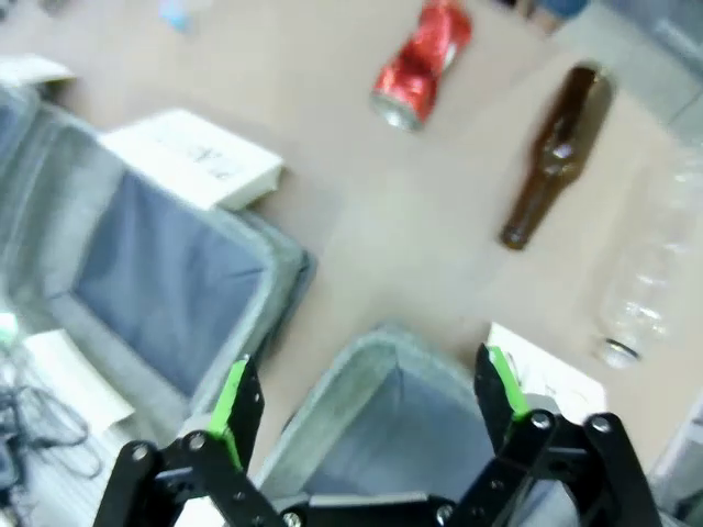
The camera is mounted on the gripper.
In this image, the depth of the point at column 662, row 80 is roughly 96.6 cm.
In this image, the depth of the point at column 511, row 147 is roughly 36.4 cm.
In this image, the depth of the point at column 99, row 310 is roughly 38.5 cm.
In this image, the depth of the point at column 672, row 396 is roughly 31.5 cm.
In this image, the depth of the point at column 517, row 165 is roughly 36.1 cm.
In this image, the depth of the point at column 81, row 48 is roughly 42.6 cm.
